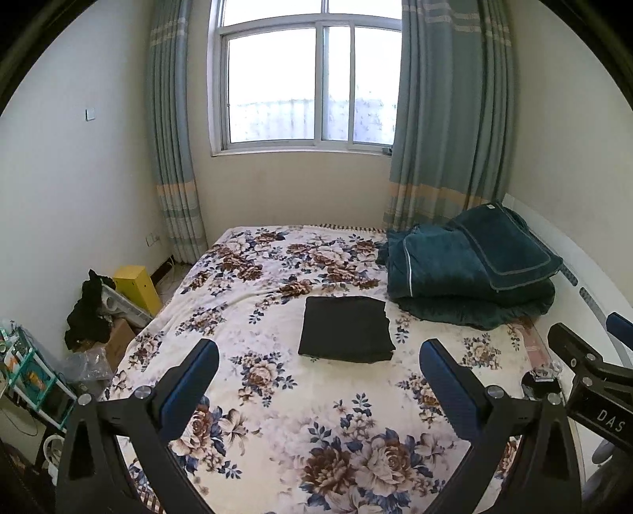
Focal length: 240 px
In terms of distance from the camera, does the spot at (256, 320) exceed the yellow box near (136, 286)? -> no
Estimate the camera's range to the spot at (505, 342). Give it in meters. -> around 0.70 metres
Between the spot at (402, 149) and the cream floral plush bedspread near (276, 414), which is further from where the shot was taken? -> the spot at (402, 149)
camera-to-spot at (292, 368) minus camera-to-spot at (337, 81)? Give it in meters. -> around -0.51 metres
